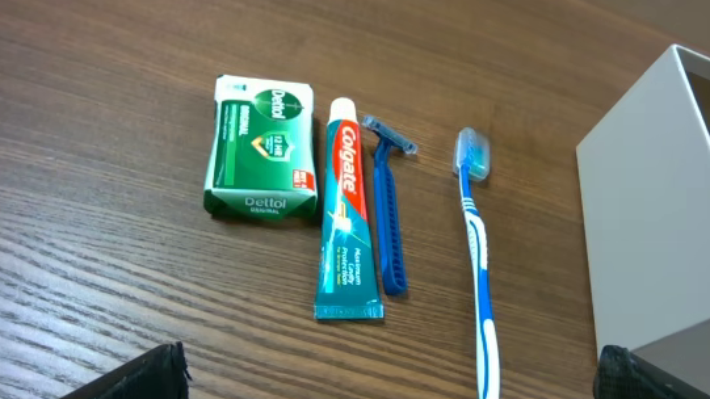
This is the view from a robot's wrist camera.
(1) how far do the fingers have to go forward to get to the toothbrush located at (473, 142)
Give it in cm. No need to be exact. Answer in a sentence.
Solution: In the pointing direction, the distance still to close between the jaws and the toothbrush located at (473, 142) is 22 centimeters.
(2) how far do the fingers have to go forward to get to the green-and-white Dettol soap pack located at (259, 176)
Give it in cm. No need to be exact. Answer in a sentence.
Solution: In the pointing direction, the distance still to close between the jaws and the green-and-white Dettol soap pack located at (259, 176) is 13 centimeters.
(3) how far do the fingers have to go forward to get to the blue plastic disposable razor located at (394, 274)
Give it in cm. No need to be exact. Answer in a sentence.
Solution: In the pointing direction, the distance still to close between the jaws and the blue plastic disposable razor located at (394, 274) is 12 centimeters.
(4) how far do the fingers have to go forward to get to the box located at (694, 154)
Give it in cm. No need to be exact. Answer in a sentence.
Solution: In the pointing direction, the distance still to close between the jaws and the box located at (694, 154) is 14 centimeters.
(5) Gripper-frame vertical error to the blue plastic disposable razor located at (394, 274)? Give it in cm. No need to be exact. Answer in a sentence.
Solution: The TCP, moving up or down in the gripper's own frame to center on the blue plastic disposable razor located at (394, 274), needs to go 6 centimeters down.
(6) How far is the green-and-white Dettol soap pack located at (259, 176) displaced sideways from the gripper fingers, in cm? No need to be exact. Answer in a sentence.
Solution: Relative to the jaws, the side-to-side position of the green-and-white Dettol soap pack located at (259, 176) is 7 centimeters left.
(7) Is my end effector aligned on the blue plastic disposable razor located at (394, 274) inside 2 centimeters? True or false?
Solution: false
